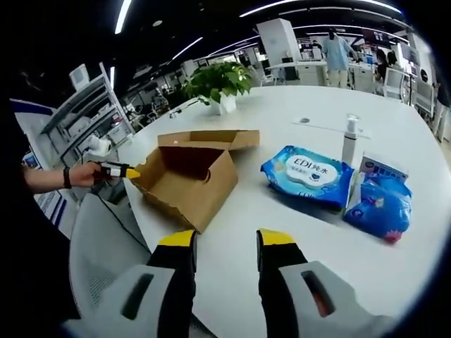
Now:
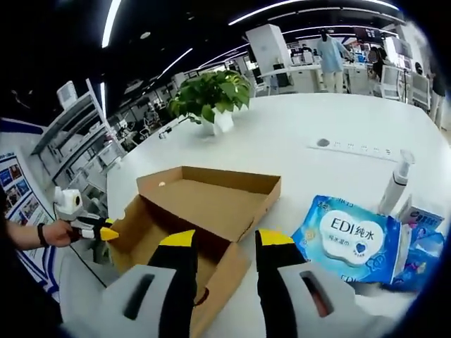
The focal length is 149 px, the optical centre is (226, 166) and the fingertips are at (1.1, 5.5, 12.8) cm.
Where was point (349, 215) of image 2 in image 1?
[310, 158]
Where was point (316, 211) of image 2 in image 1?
[285, 155]
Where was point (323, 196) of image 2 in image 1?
[291, 146]
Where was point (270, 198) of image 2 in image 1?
[251, 140]
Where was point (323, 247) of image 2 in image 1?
[286, 173]
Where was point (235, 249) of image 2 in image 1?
[228, 155]
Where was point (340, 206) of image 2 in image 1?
[303, 153]
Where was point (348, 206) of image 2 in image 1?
[309, 153]
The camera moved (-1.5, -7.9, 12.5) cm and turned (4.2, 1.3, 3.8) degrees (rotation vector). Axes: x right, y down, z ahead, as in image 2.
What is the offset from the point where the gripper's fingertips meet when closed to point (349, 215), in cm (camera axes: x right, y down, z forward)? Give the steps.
Match in image 1: (310, 158)
Lens distortion: too large to triangulate
Depth by eye ~ 15.2 cm
Right of the camera ~ 18.1 cm
Down from the camera ~ 7.2 cm
Offset = (right, down, depth) - fingertips = (18.1, 7.2, 15.2) - (1.1, 5.5, 12.8) = (17.0, 1.7, 2.4) cm
Between the fingers? no
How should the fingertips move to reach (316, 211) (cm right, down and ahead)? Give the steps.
Match in image 1: (285, 155)
Lens distortion: too large to triangulate
Depth by eye ~ 18.6 cm
Right of the camera ~ 13.6 cm
Down from the camera ~ 6.8 cm
Offset = (right, down, depth) - fingertips = (13.6, 6.8, 18.6) - (1.1, 5.5, 12.8) = (12.5, 1.3, 5.8) cm
Between the fingers? no
